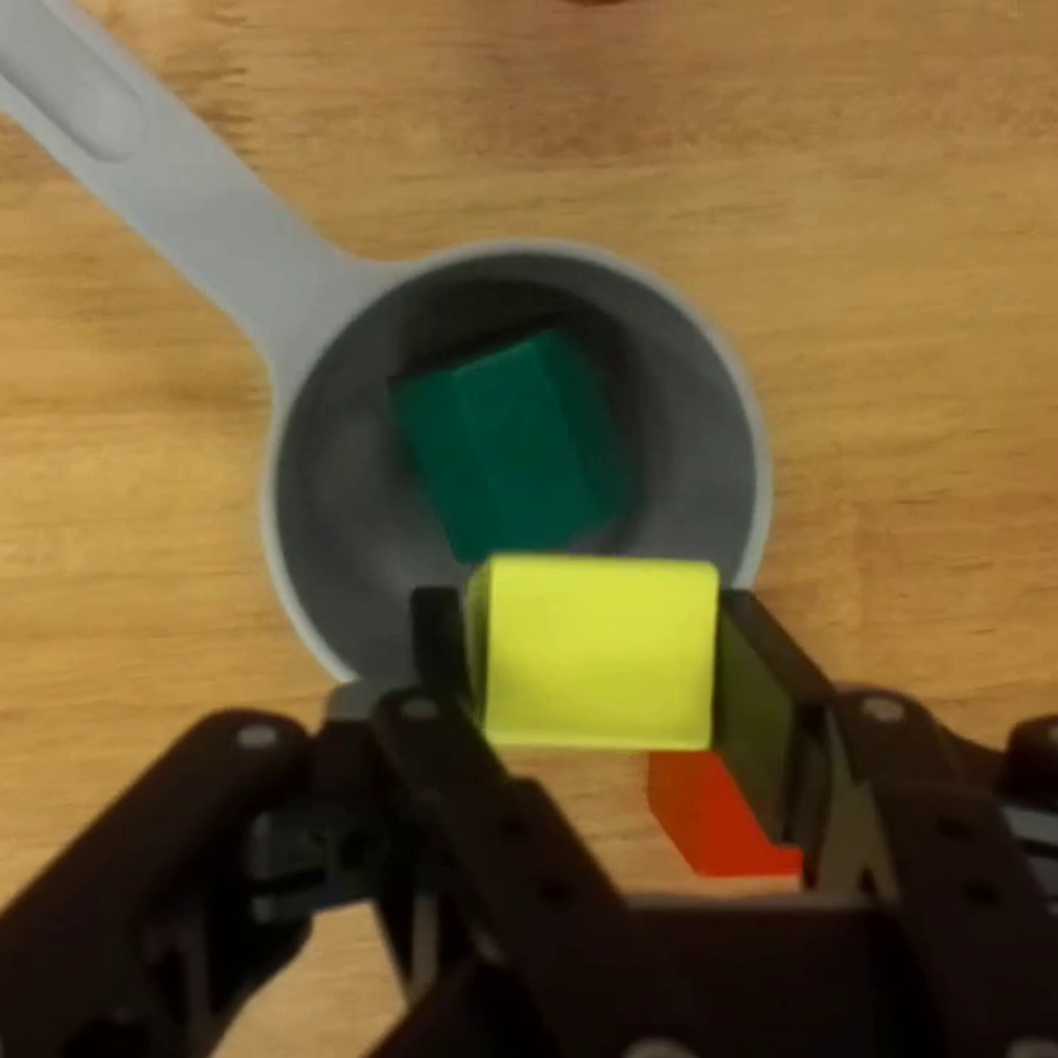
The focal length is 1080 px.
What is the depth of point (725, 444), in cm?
18.8
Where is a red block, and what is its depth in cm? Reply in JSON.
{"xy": [697, 803], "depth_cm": 22.1}
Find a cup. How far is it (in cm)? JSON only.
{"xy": [344, 318], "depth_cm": 17.3}
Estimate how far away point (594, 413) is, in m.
0.203
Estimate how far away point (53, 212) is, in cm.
22.3
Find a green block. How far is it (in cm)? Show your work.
Position in the image: (507, 428)
Edge pixels: (419, 482), (612, 419)
Span in pixels = √((612 − 419)² + (482 − 419)²) = 203 px
True span ≈ 3.8 cm
Depth = focal length × true span ÷ span in pixels = 1080 × 3.8 ÷ 203 = 20.2 cm
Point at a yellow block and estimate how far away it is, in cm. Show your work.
Position in the image: (587, 626)
Edge pixels: (588, 746), (594, 557)
Span in pixels = √((594 − 588)² + (746 − 557)²) = 189 px
True span ≈ 2.8 cm
Depth = focal length × true span ÷ span in pixels = 1080 × 2.8 ÷ 189 = 16.0 cm
